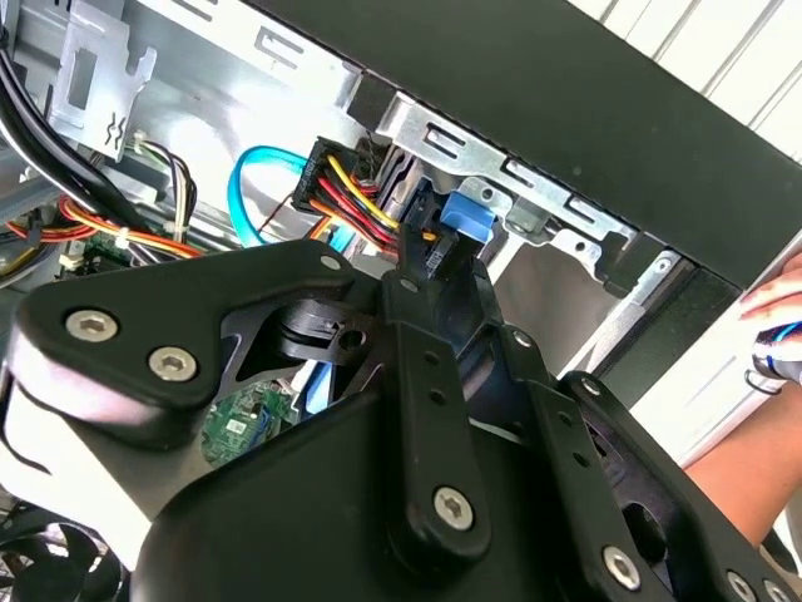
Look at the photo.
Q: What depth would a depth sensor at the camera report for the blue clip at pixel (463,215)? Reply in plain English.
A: The depth is 0.150 m.
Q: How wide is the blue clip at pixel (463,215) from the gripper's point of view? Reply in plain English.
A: roughly 0.010 m
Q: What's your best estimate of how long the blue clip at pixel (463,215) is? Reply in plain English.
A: Around 0.016 m, longest side.
